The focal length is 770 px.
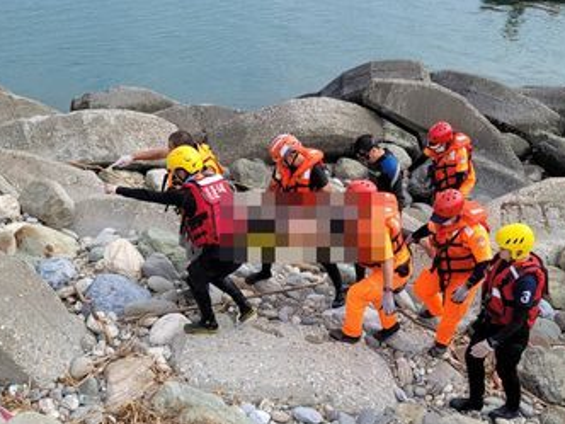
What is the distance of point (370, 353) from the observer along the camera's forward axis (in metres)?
6.76

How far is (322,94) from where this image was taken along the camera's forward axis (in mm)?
16207

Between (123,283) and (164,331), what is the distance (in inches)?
29.3

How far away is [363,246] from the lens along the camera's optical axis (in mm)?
6674

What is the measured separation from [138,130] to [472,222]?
7.42m

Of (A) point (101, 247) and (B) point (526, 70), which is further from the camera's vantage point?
(B) point (526, 70)

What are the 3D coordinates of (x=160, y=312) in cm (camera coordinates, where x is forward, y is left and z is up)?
(686, 109, -90)

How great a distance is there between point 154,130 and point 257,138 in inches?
68.7

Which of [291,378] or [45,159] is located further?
[45,159]

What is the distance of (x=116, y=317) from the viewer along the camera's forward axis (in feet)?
22.1

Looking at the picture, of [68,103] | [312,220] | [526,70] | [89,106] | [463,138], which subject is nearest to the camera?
[312,220]

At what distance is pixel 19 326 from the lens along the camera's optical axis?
19.1 feet

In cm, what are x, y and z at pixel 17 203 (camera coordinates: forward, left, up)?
(875, 303, 10)

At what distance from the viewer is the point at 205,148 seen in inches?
287

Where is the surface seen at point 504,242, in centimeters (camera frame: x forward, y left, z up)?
(551, -160, -22)

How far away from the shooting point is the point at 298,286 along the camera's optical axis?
308 inches

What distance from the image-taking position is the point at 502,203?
35.9ft

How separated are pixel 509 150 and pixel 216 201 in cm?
872

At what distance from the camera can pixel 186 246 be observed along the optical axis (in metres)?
7.17

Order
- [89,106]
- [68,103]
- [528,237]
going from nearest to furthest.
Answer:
[528,237] → [89,106] → [68,103]

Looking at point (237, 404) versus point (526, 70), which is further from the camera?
point (526, 70)

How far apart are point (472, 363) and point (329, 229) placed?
172 cm

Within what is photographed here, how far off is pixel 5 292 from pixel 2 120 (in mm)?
9902
